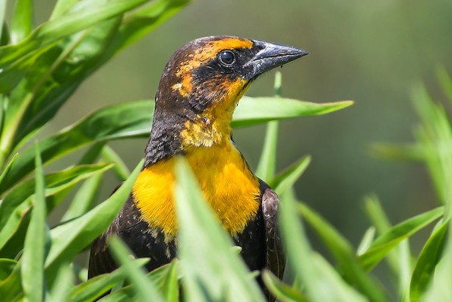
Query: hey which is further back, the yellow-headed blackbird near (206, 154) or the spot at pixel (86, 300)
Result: The yellow-headed blackbird near (206, 154), by depth.
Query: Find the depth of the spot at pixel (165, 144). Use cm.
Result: 63.1 centimetres or so.
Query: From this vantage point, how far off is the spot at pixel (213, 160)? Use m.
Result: About 0.630 metres.
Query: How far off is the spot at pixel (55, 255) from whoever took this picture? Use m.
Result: About 0.409 metres from the camera.
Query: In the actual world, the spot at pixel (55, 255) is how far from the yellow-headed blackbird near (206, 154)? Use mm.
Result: 225 millimetres
